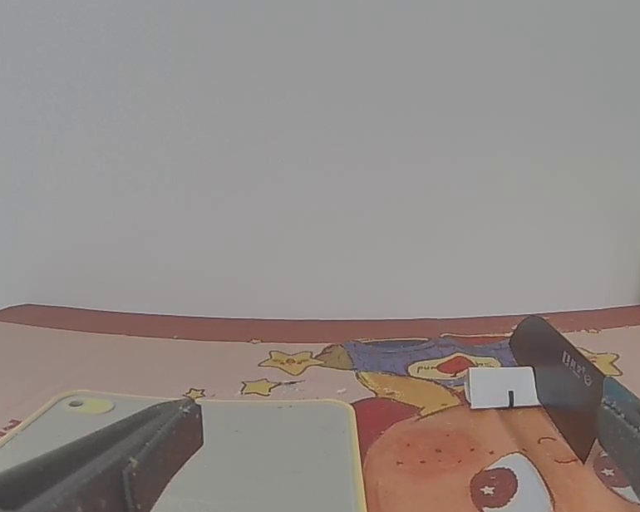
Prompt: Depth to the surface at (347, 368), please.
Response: 17.5 in, roughly.

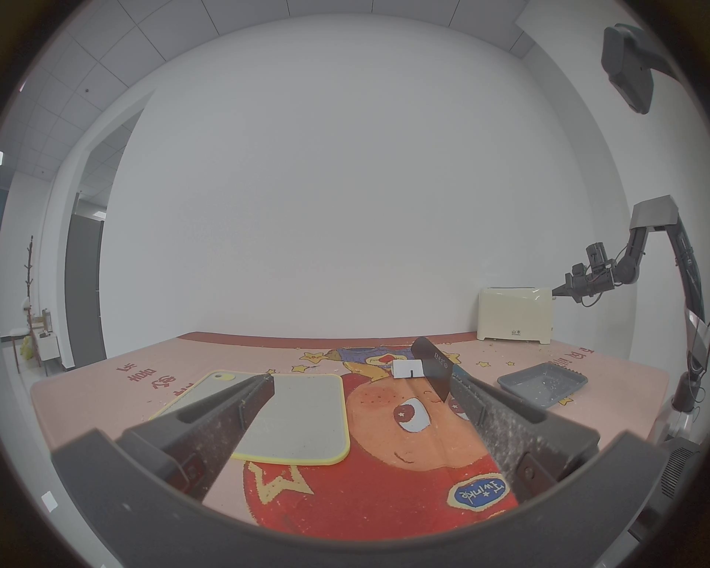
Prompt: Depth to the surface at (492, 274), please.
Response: 24.2 in, roughly.

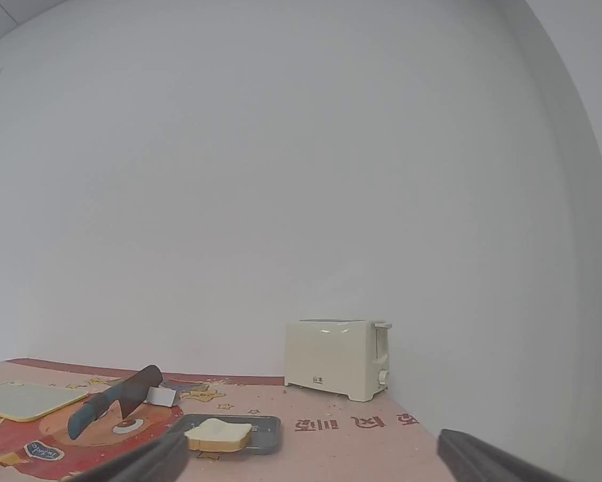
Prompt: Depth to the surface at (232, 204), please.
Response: 32.1 in, roughly.

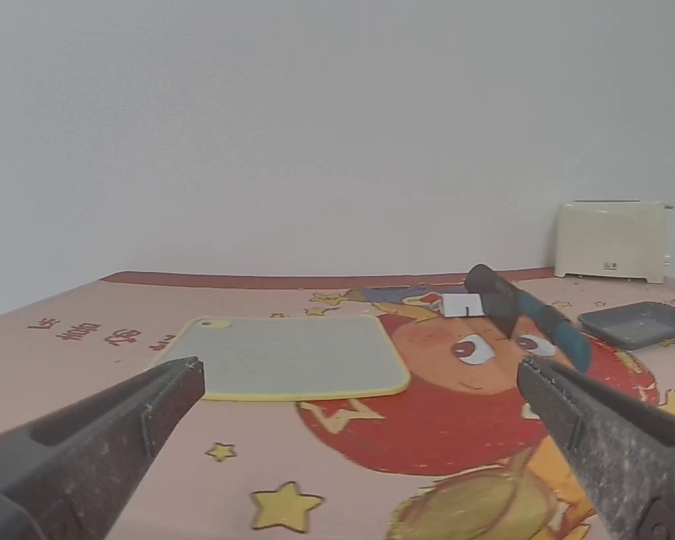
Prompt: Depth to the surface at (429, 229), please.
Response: 28.8 in, roughly.

